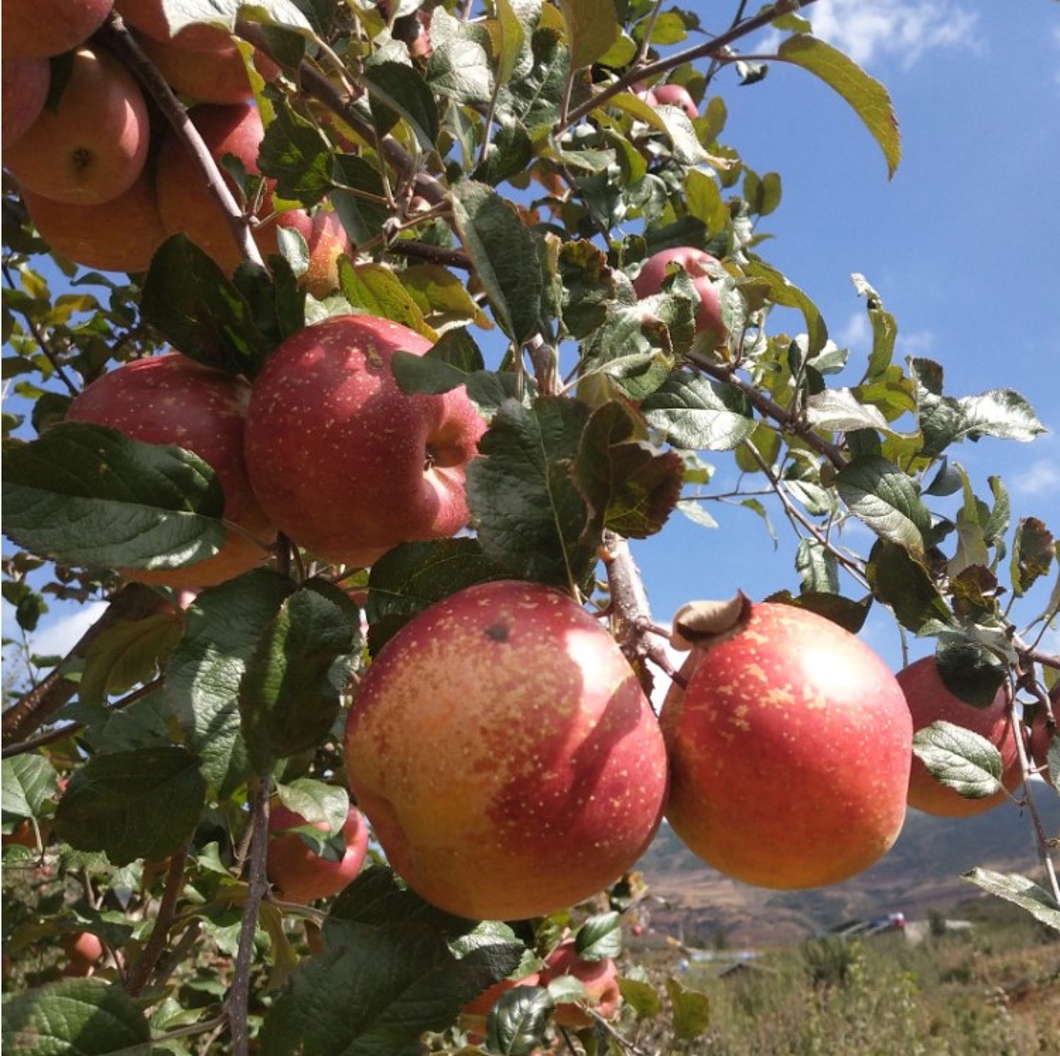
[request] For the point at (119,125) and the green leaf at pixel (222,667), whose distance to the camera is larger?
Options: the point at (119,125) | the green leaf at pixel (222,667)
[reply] the point at (119,125)
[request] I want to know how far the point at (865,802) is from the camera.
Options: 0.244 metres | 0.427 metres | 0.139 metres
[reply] 0.427 metres
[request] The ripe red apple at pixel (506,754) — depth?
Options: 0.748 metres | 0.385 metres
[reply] 0.385 metres
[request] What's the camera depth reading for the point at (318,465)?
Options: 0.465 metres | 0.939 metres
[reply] 0.465 metres
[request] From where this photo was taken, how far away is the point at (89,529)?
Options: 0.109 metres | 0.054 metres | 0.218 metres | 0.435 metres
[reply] 0.435 metres
